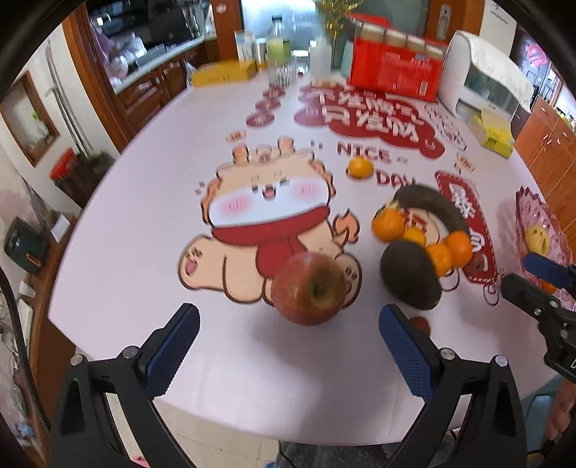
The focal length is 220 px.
Question: Now find how far the dark avocado seen at 412,275 is from the blackened banana seen at 432,205. (Unit: inches)
Answer: 5.5

Question: Camera-to-dark avocado seen at 412,275 range? (Unit: inches)
Answer: 6.9

Question: depth from camera for the table seen at 119,251
(Unit: inches)
Answer: 9.9

